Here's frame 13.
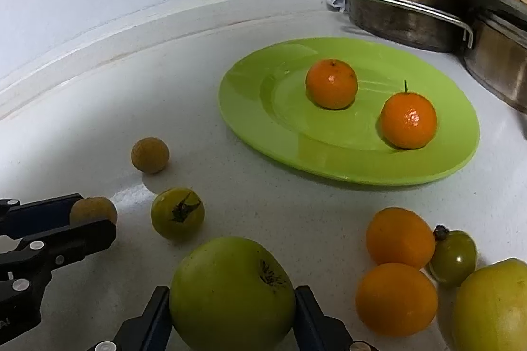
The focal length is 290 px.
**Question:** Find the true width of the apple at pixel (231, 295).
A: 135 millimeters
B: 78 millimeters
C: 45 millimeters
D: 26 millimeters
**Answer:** C

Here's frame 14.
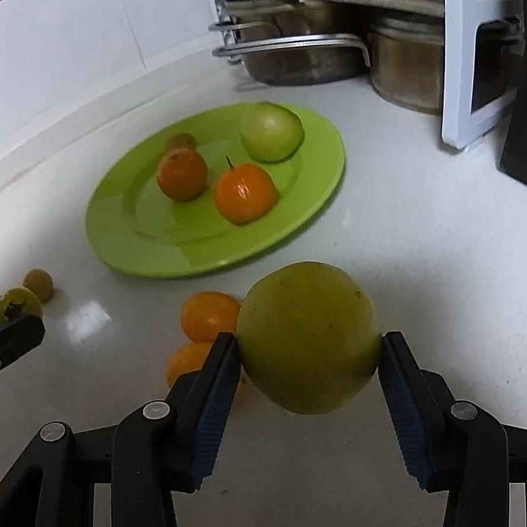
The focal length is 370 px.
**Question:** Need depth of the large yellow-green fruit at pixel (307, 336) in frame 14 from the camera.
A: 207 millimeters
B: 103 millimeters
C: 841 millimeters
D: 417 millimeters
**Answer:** B

